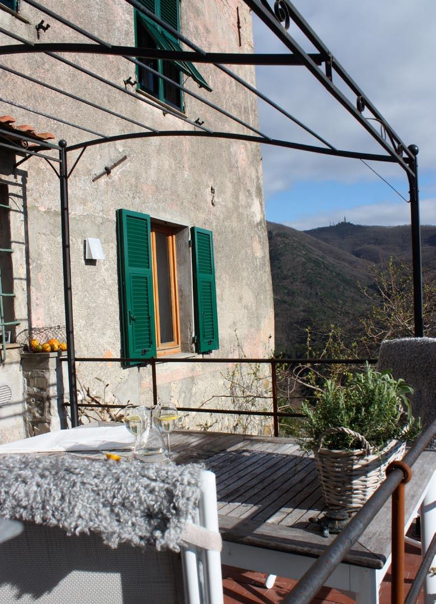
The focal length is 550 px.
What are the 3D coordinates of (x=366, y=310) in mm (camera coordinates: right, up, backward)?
(2475, -144, -9188)

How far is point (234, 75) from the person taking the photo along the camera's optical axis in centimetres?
315

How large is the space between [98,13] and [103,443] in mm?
5011

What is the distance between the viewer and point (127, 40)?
618 centimetres

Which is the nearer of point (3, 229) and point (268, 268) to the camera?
point (3, 229)

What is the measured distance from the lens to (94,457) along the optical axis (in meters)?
2.13

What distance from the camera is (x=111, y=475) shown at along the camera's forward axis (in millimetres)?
799

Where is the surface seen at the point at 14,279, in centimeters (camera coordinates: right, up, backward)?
(-173, 19, -470)

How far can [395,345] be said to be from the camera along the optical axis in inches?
116

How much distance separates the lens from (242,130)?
27.5 feet

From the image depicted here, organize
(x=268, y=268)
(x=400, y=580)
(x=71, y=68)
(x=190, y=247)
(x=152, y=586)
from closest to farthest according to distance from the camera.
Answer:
(x=152, y=586) → (x=400, y=580) → (x=71, y=68) → (x=190, y=247) → (x=268, y=268)

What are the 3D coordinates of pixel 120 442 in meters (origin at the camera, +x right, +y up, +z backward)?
(-0.42, -0.61, -2.37)

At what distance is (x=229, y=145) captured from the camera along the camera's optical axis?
26.6ft

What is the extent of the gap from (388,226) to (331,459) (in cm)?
3624

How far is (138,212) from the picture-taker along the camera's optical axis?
6.14 m

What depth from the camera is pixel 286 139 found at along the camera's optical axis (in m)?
4.30

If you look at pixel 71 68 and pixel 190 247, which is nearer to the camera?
pixel 71 68

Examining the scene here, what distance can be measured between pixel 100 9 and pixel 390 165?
3.61 meters

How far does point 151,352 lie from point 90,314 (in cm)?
95

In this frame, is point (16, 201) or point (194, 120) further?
point (194, 120)

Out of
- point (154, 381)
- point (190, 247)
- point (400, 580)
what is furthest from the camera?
point (190, 247)

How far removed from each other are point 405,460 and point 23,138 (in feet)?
13.3

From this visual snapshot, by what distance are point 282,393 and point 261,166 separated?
4.95 m
